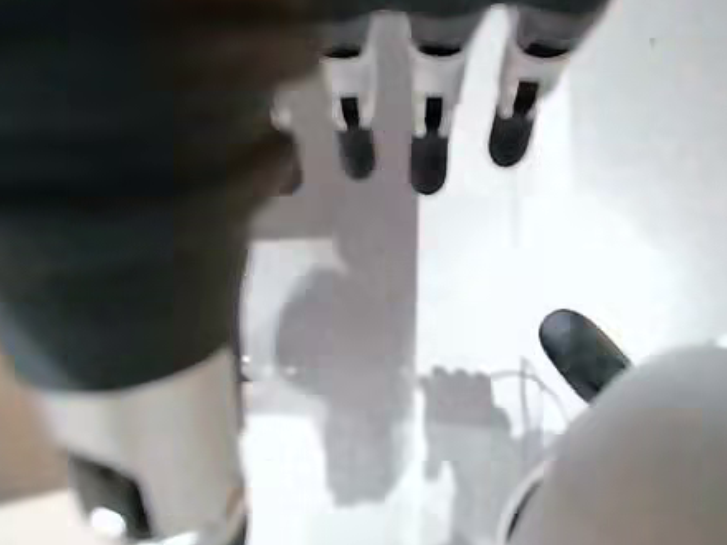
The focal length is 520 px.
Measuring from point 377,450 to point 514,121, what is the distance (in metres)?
0.55

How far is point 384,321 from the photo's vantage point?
65.2 centimetres

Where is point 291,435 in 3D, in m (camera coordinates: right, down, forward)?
(-0.092, 0.210, 0.658)

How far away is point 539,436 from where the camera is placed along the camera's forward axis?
59.5 centimetres

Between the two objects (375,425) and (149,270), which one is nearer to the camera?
(149,270)

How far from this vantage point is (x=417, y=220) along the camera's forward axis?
659mm

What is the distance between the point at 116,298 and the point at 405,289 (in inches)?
23.43

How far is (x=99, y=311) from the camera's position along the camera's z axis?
2.49 inches

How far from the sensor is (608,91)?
63.6 centimetres

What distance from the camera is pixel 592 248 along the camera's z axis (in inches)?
24.21

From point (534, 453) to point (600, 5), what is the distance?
0.58 meters

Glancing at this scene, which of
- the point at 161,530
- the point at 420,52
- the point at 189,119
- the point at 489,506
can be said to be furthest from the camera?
the point at 489,506

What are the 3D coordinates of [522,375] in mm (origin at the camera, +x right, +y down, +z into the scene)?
(187, 122, 609)

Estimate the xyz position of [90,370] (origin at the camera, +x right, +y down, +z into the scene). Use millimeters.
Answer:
(-35, 13, 67)

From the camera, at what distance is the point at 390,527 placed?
621 mm

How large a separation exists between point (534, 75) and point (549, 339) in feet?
1.62

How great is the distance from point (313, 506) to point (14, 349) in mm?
645

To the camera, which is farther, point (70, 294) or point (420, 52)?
point (420, 52)

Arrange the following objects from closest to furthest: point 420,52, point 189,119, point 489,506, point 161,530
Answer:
point 189,119 → point 161,530 → point 420,52 → point 489,506

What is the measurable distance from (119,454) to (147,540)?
0.069 ft

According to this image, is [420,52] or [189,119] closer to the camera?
[189,119]

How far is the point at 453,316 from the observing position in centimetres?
63.6

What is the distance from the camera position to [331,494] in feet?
2.10
